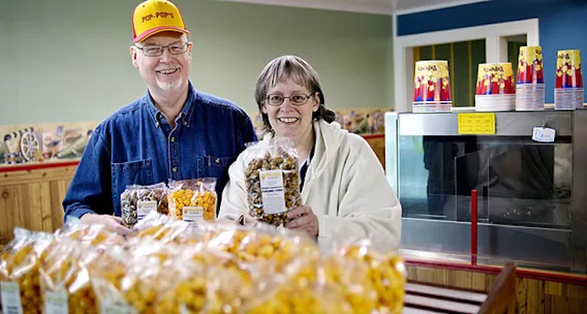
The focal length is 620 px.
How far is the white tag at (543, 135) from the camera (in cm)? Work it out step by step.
Opposite edges: (532, 133), (555, 136)
Real size: about 10.1 cm
Apparent size = sqrt((555 - 532)^2 + (136 - 133)^2) = 23 px
Distance from the camera = focal length * real size / apparent size = 620 * 10.1 / 23 = 272.3 cm
